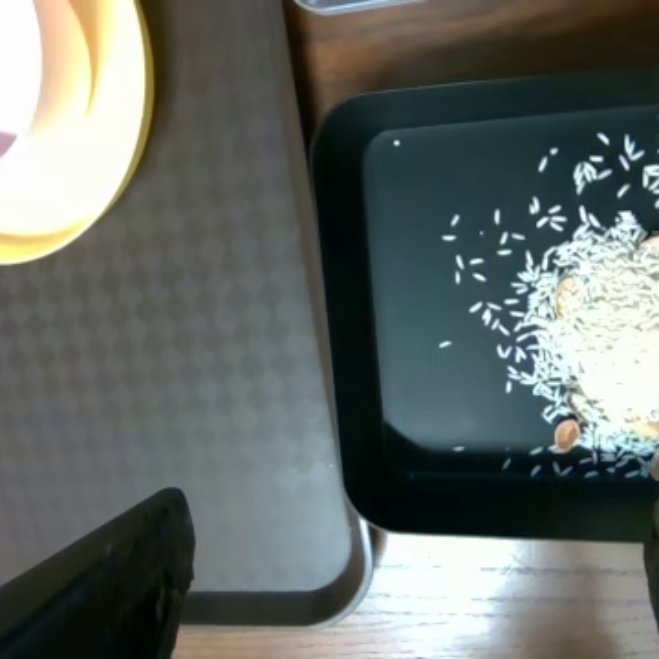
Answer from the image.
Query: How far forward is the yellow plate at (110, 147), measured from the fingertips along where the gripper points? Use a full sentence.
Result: In the gripper's forward direction, the gap from the tips to the yellow plate at (110, 147) measures 0.226 meters.
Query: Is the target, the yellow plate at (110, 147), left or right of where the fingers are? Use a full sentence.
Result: Compared with the jaws, the yellow plate at (110, 147) is off to the left.
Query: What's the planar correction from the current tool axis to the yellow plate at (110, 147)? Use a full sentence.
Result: To line the gripper up with the yellow plate at (110, 147) in its own frame, it should move 0.149 meters left and 0.031 meters up.
